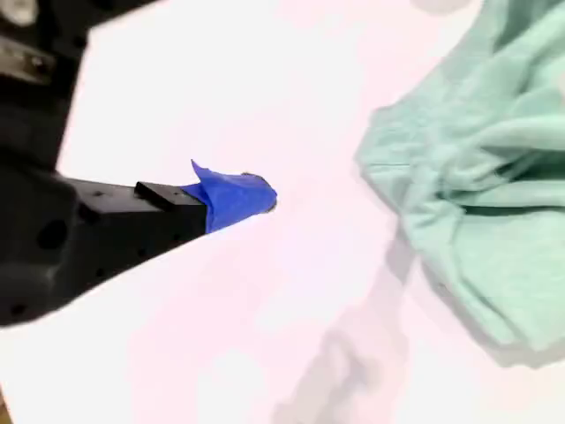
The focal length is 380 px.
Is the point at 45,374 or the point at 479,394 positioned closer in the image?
the point at 479,394

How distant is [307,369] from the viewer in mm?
188

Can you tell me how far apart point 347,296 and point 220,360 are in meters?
0.096

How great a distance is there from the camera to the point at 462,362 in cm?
14.8

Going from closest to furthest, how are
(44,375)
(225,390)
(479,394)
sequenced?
(479,394)
(225,390)
(44,375)

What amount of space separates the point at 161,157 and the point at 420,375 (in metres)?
0.305

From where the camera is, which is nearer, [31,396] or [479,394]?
[479,394]

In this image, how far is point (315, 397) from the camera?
18.1cm

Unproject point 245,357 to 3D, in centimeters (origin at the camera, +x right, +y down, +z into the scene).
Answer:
(-3.2, 9.5, 21.6)

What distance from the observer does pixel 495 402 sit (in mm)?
138

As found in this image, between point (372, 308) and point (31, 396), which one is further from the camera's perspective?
point (31, 396)

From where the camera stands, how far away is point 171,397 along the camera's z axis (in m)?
0.243

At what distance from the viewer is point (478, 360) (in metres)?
0.146

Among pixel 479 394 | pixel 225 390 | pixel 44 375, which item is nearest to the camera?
pixel 479 394

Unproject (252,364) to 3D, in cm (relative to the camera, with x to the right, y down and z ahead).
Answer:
(-2.7, 9.7, 21.1)

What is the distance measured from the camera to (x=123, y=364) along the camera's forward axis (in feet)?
0.950

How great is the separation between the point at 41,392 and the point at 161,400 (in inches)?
7.26

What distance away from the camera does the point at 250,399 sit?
20.3 cm

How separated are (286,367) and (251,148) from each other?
16.6 centimetres

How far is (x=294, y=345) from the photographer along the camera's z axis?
0.198m

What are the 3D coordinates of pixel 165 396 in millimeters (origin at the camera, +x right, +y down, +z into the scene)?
(-87, 134, 247)

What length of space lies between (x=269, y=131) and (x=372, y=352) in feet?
0.588

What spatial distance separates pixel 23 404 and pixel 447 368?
407 millimetres
